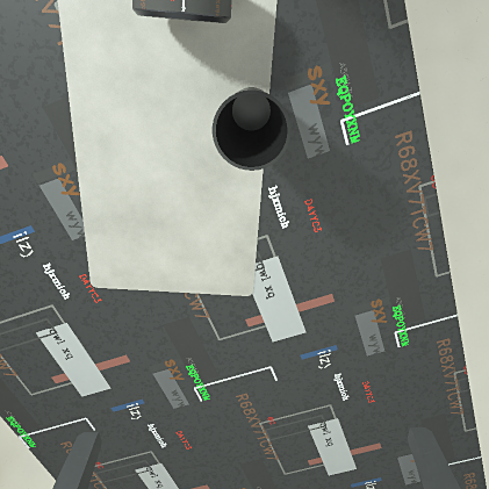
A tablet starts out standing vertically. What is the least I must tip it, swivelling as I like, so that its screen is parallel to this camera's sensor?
roughly 64°

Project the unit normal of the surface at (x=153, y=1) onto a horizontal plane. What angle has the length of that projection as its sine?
roughly 25°

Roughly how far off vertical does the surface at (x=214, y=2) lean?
roughly 45°

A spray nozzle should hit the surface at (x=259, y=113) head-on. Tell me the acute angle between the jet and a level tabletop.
roughly 90°

